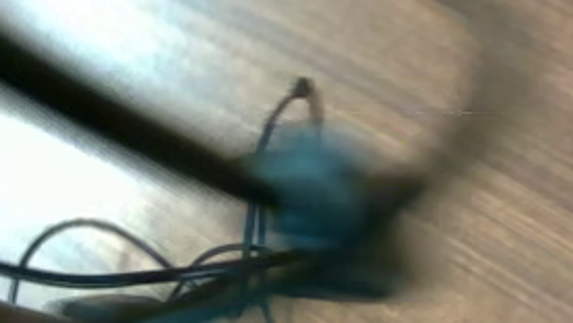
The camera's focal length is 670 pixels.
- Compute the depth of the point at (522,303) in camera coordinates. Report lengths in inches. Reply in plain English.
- The z-distance from the camera to the point at (522,303) is 13.5 inches.
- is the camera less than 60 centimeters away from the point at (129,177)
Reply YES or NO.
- YES
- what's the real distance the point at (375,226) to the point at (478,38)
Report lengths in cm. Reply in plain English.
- The actual distance between the point at (375,226) and the point at (478,38) is close to 11.6 centimeters.
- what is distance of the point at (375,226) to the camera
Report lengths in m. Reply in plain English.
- In this image, the depth of the point at (375,226) is roughly 0.352 meters.
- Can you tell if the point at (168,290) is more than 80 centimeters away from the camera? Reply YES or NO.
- NO
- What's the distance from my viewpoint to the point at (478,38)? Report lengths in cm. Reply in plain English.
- From the lens, the point at (478,38) is about 37.4 centimeters away.
